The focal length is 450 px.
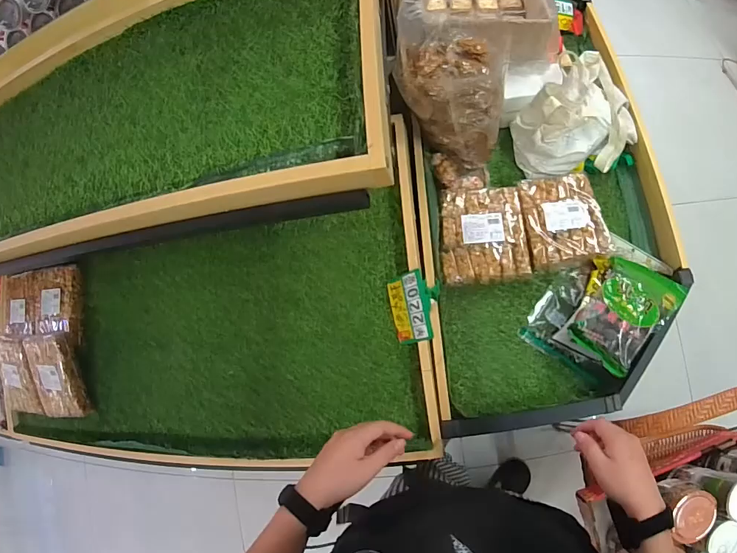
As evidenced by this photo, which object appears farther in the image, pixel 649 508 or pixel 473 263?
pixel 473 263

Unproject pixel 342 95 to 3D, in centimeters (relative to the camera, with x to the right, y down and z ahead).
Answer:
(-3.5, -19.9, 47.6)

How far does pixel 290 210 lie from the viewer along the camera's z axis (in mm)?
502

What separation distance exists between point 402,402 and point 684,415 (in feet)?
1.78

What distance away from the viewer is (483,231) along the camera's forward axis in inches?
33.48

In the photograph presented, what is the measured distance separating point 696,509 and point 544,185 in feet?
2.29

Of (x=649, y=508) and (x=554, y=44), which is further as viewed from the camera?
(x=554, y=44)

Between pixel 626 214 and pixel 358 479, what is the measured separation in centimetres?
79.5

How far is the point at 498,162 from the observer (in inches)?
37.87

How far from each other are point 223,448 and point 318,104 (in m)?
0.65

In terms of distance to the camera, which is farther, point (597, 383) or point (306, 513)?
point (597, 383)

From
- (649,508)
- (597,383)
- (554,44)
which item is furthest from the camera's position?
(554,44)

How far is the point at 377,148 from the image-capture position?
1.378 ft

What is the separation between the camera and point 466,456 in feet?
4.33

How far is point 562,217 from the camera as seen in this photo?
0.83 m

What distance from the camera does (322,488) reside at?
41.9cm

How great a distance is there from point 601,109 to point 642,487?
78.5 cm

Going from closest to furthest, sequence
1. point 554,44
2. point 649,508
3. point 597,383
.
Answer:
1. point 649,508
2. point 597,383
3. point 554,44

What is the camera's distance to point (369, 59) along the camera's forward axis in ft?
1.41

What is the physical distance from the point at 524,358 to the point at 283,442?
0.48 metres

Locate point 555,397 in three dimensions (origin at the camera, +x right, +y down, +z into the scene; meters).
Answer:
(0.348, 0.237, 0.787)

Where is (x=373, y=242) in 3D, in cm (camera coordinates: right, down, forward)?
(0.8, -6.3, 84.6)

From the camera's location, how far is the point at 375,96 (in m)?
0.43
